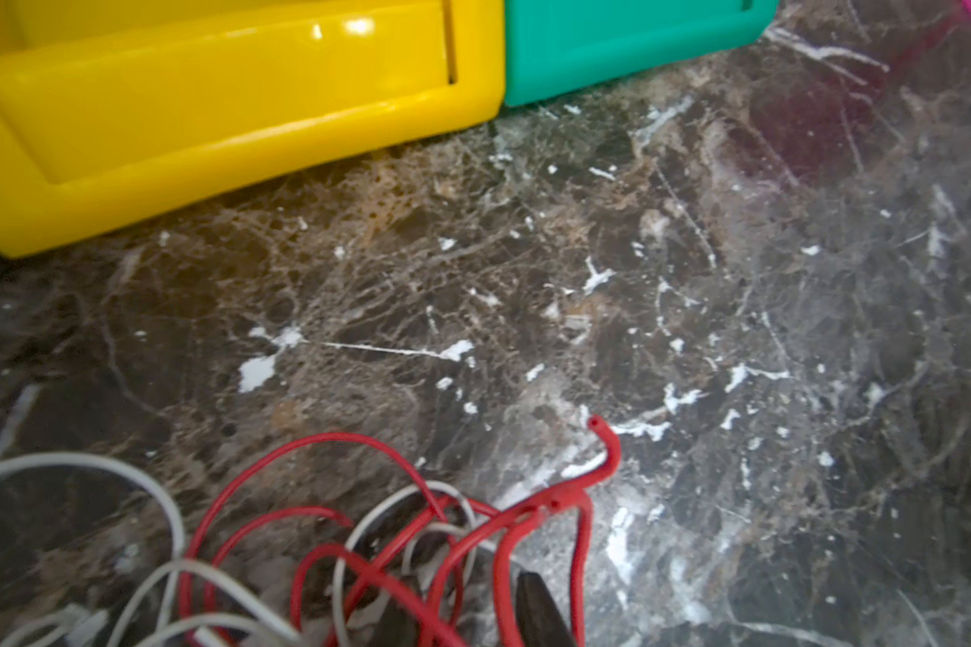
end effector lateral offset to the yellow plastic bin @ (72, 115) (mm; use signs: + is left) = 73
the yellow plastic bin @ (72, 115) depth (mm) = 75
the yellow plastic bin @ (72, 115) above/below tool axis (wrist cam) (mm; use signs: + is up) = 92
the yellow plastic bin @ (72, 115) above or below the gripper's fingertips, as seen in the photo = above
